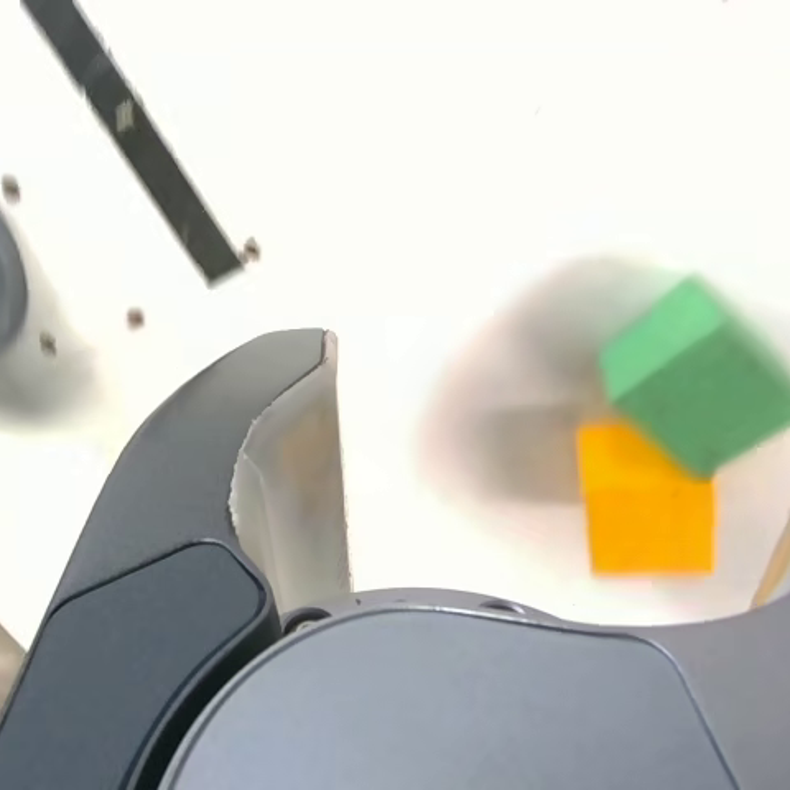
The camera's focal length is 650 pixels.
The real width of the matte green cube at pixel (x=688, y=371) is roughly 0.053 m.
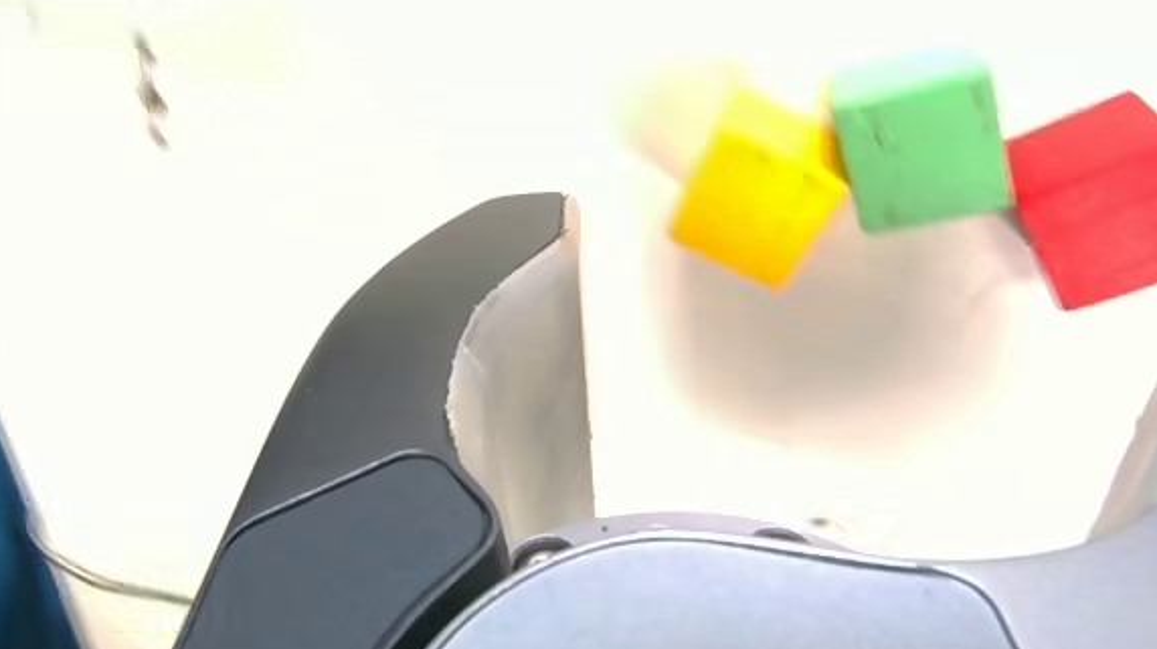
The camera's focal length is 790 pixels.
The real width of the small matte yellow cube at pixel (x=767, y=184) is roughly 0.041 m.
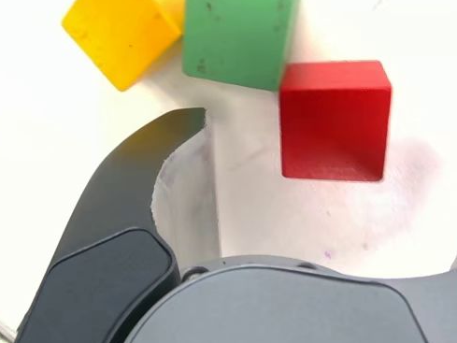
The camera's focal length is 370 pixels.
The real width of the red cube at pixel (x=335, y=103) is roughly 0.039 m.
